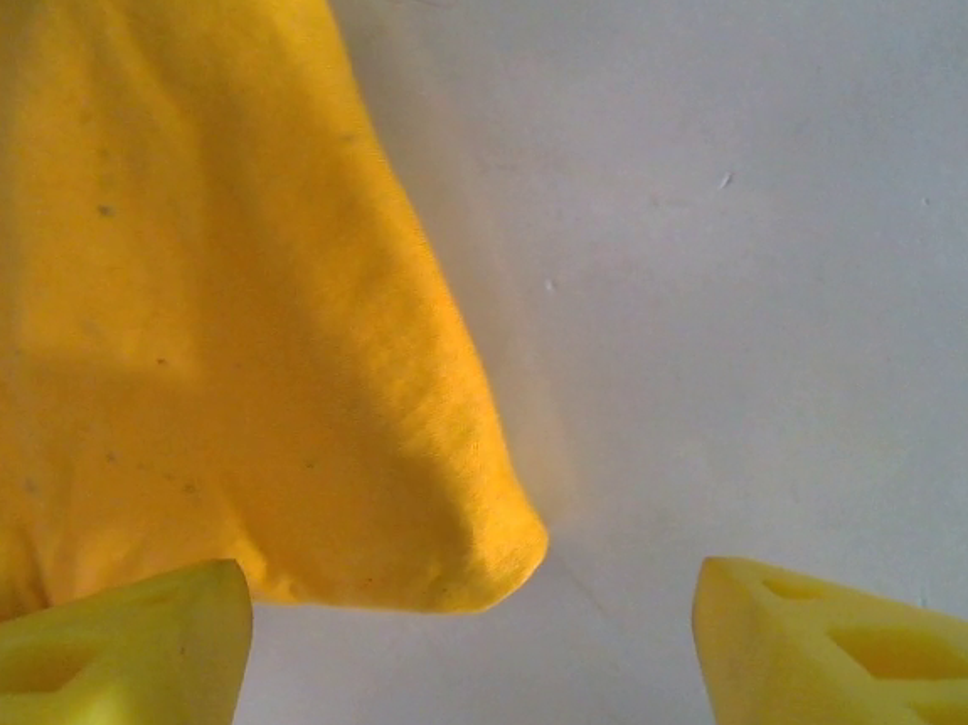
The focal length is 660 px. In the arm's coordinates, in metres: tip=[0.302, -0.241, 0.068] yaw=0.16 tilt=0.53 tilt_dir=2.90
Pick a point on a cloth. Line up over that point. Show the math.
Cloth: at (199, 354)
Going straight down, the gripper lands at: (581, 469)
Offset right in the picture ≈ -0.088 m
Offset up in the picture ≈ 0.018 m
Picture right, in the arm's axes = (cos(yaw), sin(yaw)) = (cos(0.16), sin(0.16)) = (0.987, 0.159)
Picture up, in the arm's axes = (-sin(yaw), cos(yaw)) = (-0.159, 0.987)
Move = offset right × picture right + offset up × picture up = -0.088 × (0.987, 0.159) + 0.018 × (-0.159, 0.987) = (-0.090, 0.004) m
Goal = tip + move = (0.302, -0.241) + (-0.090, 0.004) = (0.212, -0.237) m
Length of the move = √((-0.090)² + 0.004²) = 0.090 m
Lined up to begin with (within 0.02 m)? 0.090 ≥ 0.02, so no
